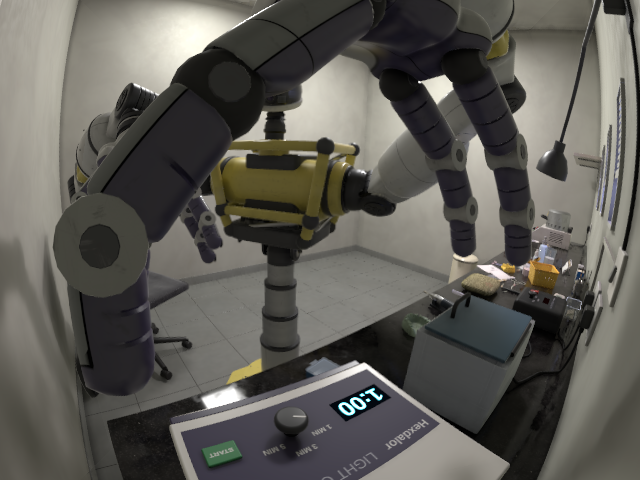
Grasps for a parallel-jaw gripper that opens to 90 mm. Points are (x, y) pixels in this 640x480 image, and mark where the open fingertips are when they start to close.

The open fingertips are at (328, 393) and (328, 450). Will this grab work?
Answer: No

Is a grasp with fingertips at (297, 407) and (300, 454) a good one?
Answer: Yes

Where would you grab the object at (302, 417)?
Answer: [[260, 427], [322, 429]]

